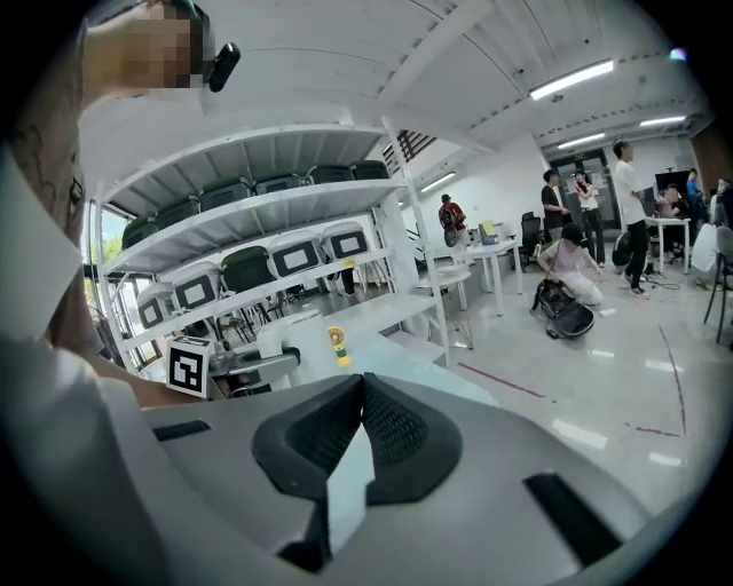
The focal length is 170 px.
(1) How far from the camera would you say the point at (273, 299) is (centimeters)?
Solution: 280.3
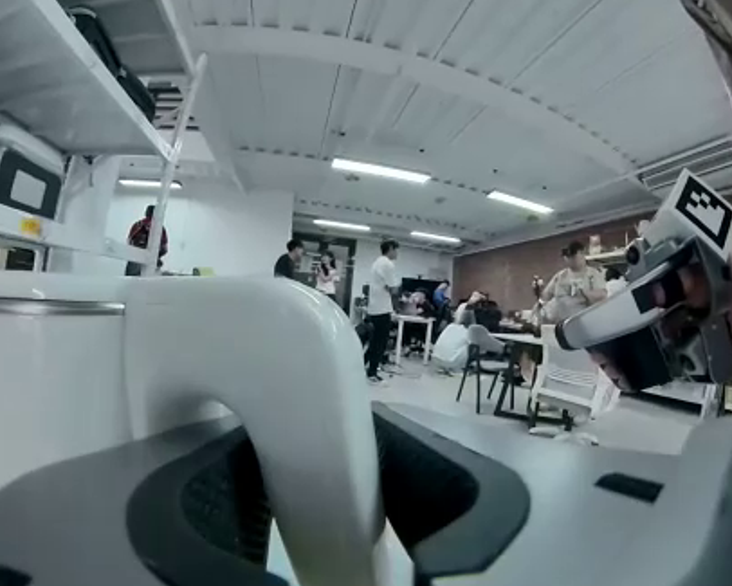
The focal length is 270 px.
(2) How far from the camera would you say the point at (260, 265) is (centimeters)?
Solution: 436.9
